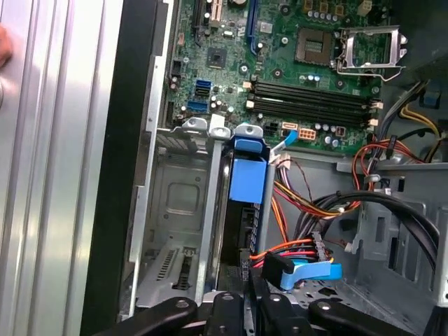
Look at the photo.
### Tell me the distance from the viewpoint to the small square chip seen at (217,56). Report lengths in mm. Digits only.
313

### Hey, how wide's the small square chip seen at (217,56)? Report lengths in mm. Digits only.
21

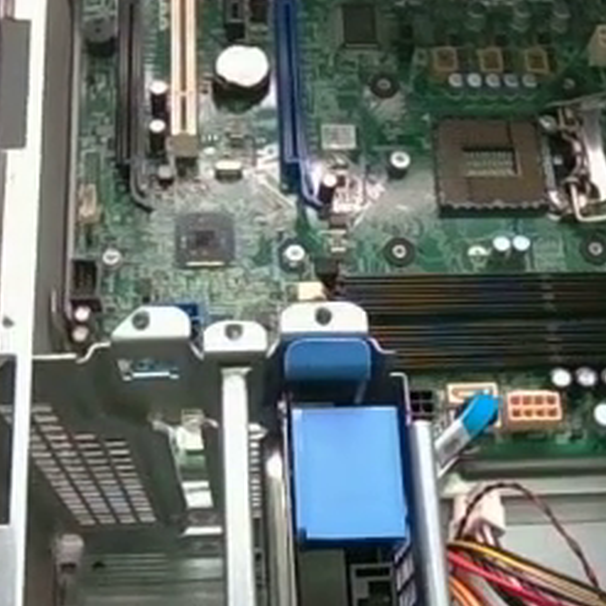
### Tell me the distance from the viewpoint to the motherboard seen at (322,121). Report lengths in mm. Digits only.
379

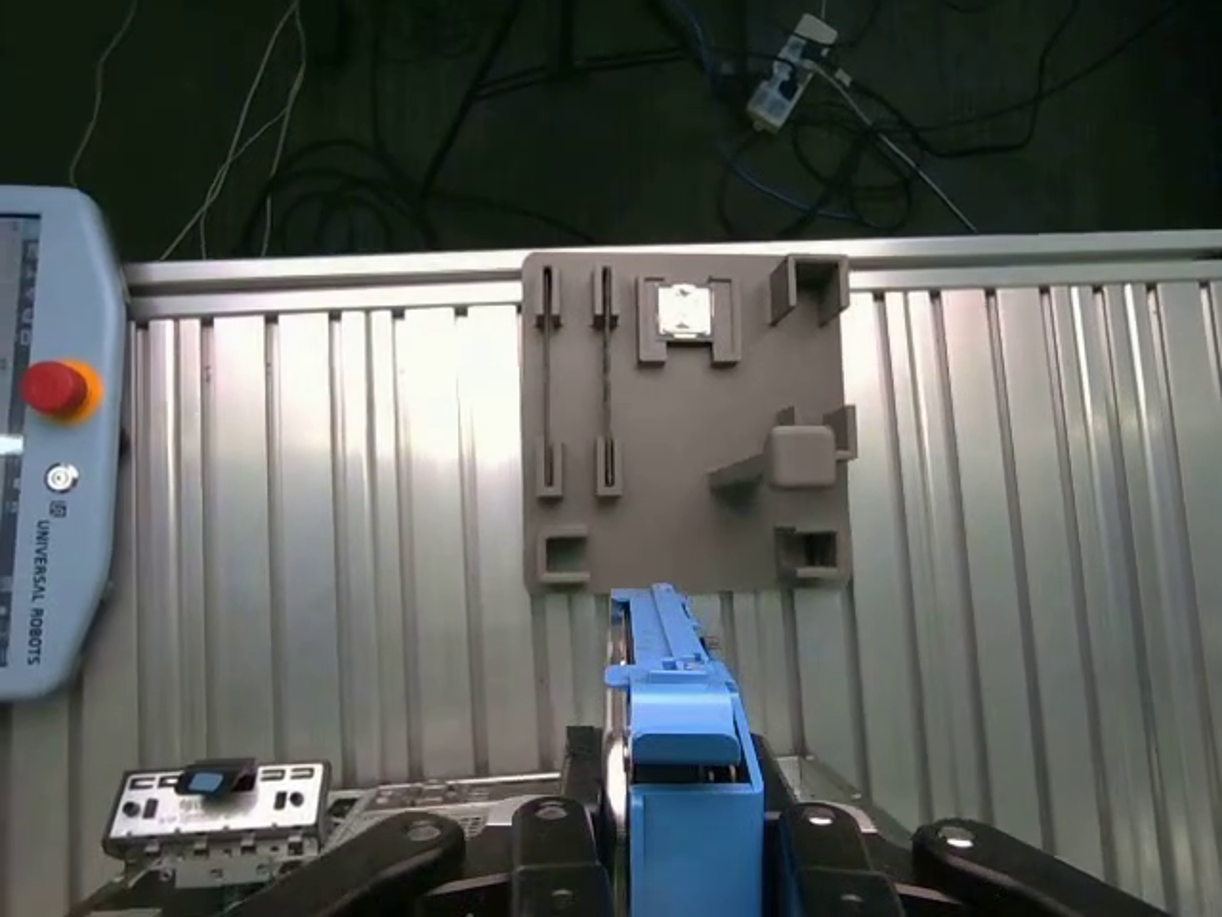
### Tell me the distance from the viewpoint to the grey parts tray seen at (690,438). Report lengths in mm. Digits only.
479

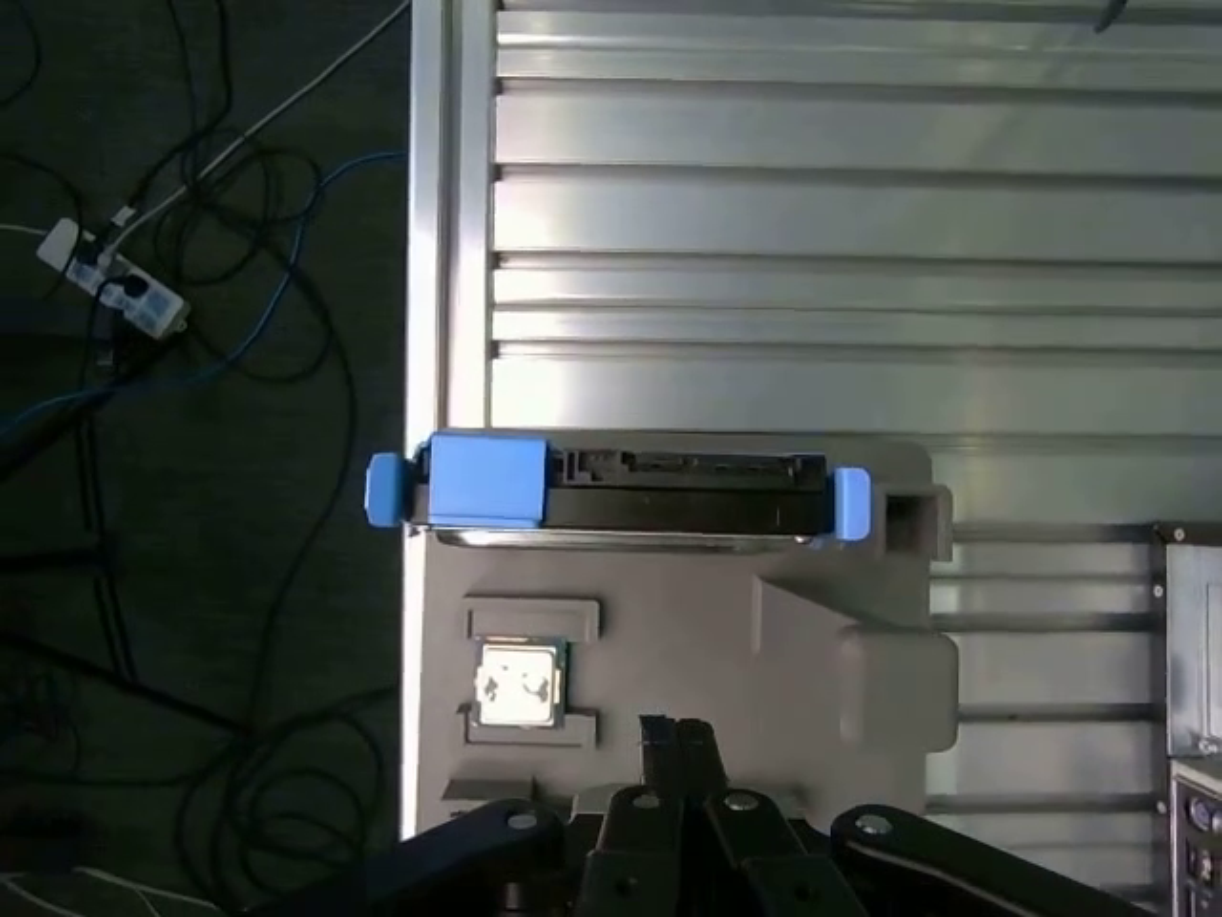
### Tell me the distance from the viewpoint to the small silver chip seen at (520,677). Report lengths in mm. Digits only.
306

